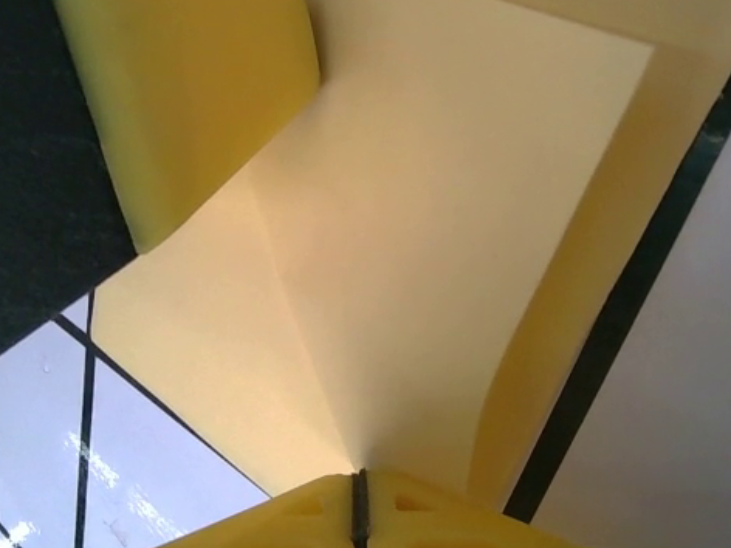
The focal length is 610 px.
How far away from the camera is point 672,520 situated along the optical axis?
76 mm

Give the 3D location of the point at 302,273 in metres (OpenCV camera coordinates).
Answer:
(-0.010, 0.000, 0.100)

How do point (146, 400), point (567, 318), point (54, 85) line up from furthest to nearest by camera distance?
point (146, 400) → point (567, 318) → point (54, 85)

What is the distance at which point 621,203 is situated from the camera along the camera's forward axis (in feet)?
0.233

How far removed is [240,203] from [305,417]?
0.127 ft

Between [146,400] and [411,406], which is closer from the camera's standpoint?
[411,406]

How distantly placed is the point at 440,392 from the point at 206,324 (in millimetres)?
49

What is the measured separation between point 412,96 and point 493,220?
0.020 meters

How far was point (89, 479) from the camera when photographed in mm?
158

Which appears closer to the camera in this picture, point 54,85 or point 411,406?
point 54,85

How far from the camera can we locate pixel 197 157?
6.6 centimetres

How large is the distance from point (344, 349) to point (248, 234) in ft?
0.086

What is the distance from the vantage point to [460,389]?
0.089m

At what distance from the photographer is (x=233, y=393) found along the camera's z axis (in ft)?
0.382

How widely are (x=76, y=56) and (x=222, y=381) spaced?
0.074 m

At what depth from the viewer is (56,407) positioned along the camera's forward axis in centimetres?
15.9

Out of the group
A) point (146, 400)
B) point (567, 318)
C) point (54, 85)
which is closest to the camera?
point (54, 85)

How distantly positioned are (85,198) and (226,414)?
68 mm

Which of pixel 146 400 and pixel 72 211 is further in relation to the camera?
pixel 146 400

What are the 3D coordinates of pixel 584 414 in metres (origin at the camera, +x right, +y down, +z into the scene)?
(0.028, 0.018, 0.079)

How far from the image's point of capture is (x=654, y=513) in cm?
7.7

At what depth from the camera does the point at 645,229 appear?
0.231 ft

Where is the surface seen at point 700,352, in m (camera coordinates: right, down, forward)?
(0.038, 0.009, 0.070)
